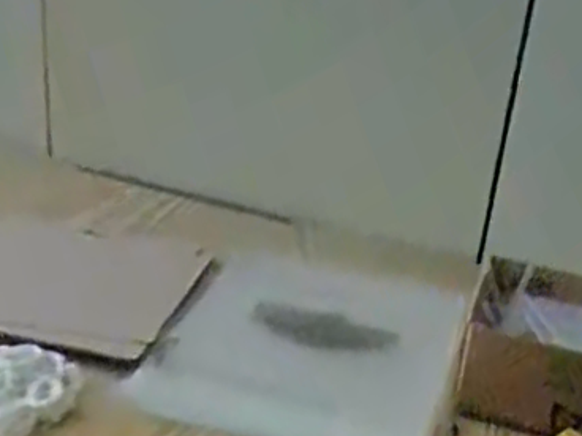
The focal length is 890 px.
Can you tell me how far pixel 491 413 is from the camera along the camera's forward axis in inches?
23.79

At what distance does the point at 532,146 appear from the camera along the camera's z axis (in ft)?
2.67

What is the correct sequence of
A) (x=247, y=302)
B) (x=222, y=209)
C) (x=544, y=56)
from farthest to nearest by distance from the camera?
1. (x=222, y=209)
2. (x=544, y=56)
3. (x=247, y=302)

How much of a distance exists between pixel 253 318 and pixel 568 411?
25.3 centimetres

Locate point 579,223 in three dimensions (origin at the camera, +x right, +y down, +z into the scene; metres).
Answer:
(0.275, 0.005, 0.833)

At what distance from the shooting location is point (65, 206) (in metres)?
0.93

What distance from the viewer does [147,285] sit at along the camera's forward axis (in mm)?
897

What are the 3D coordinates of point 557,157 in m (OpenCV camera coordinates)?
(0.244, -0.056, 0.805)

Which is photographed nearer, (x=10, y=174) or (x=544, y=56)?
(x=544, y=56)

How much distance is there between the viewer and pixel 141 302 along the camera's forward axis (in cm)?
91.3

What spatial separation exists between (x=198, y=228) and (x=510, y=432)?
387 millimetres

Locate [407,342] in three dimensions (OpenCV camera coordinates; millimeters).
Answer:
(91, 98, 689)

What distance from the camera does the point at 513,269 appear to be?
2.337ft

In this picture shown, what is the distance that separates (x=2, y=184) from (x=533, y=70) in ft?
1.85

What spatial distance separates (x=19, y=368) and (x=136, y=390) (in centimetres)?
7.9

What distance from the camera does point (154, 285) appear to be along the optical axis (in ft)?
2.95

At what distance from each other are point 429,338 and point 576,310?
0.393ft

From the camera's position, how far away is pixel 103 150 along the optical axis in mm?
996

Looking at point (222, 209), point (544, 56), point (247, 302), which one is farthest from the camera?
point (222, 209)

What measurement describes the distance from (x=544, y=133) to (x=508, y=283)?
17.2 centimetres

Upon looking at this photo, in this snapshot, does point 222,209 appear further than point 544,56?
Yes

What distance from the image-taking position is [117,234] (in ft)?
2.76
